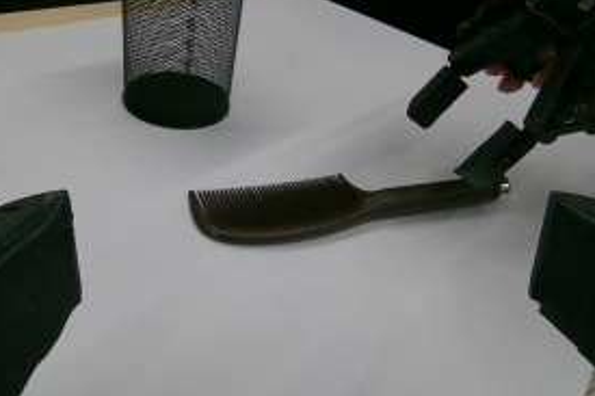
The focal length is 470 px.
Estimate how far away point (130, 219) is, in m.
0.264
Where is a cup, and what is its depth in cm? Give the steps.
Pixel: (184, 96)
Edge pixels: (124, 40), (236, 40)
Apparent size = 236 - 124 = 112 px
Real size ~ 7.6 cm
Depth = focal length * real size / apparent size = 470 * 7.6 / 112 = 31.9 cm
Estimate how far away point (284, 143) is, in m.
0.355
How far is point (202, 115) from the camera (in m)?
0.346
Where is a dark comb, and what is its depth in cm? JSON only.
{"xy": [299, 210], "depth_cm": 28.5}
